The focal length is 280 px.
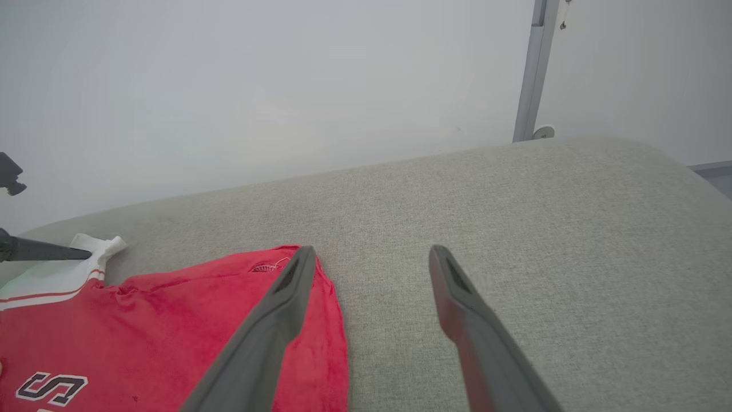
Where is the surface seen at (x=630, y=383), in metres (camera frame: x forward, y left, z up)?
(0.164, -0.165, -0.112)

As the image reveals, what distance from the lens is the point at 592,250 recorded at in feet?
0.773

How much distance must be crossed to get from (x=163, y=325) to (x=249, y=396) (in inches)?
9.32

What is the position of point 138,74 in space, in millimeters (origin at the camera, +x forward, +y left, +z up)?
(437, 360, 208)

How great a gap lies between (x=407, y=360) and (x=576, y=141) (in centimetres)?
36.4

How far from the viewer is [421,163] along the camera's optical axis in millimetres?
380

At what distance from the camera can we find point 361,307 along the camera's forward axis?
0.749 feet

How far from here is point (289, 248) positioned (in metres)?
0.284

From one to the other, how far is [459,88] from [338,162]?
258 mm

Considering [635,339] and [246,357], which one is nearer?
[246,357]

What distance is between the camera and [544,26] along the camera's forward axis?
43.9 cm

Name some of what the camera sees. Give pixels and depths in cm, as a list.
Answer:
- pale wall (257, 86): 46.3 cm
- grey upright post (533, 68): 48.4 cm

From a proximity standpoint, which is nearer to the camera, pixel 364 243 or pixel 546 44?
pixel 364 243

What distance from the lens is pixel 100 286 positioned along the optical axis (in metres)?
0.285

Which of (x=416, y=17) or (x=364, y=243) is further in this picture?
(x=416, y=17)

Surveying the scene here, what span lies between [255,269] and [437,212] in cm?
18.8

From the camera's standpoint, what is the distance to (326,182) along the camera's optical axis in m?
0.383

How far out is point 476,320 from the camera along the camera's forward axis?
0.071 meters
